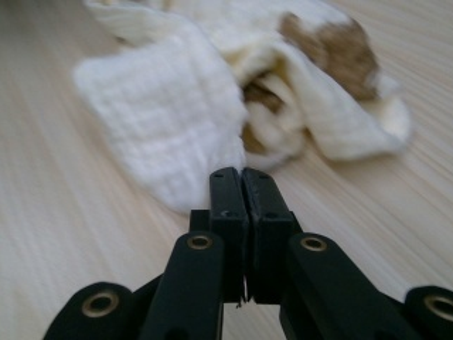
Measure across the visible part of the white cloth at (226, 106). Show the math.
Actual span ≈ 17.1 cm
Endpoints: (91, 106), (404, 106)
Span in the image = 404 − 91 = 313 px
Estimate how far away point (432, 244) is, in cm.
13.7
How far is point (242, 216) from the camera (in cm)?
7.7
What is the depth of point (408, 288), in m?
0.128
